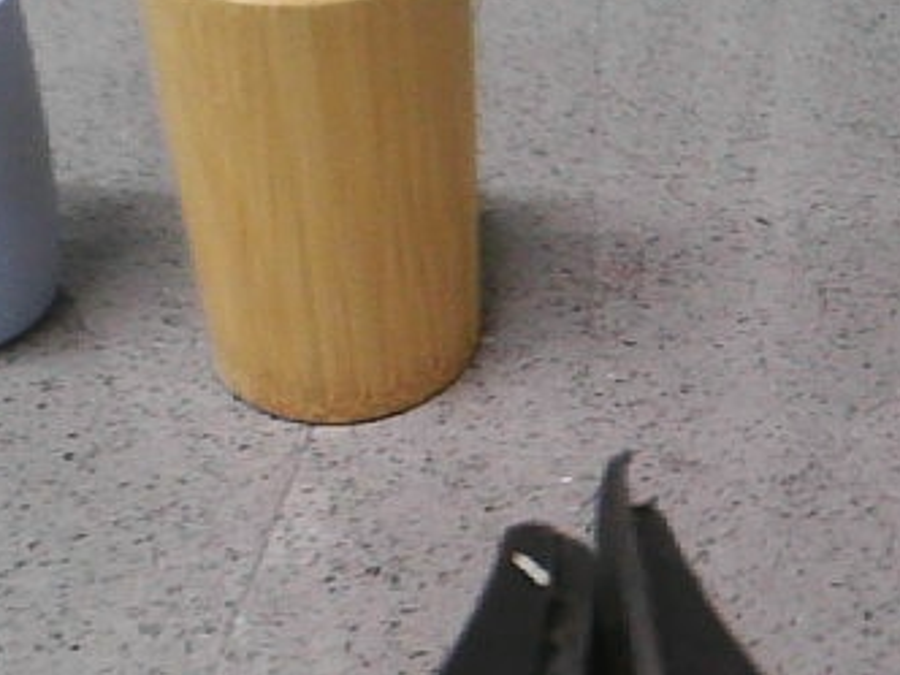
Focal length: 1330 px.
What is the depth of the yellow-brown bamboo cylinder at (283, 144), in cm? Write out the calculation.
Actual size ≈ 7.5 cm
Edges: (172, 149), (472, 136)
Size in the image = √((472 - 172)² + (149 - 136)²) = 300 px
Distance from the camera = focal length · actual size / size in the image = 1330 · 7.5 / 300 = 33.2 cm
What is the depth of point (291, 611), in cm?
32.2
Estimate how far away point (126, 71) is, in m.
0.526
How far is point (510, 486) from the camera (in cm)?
35.4
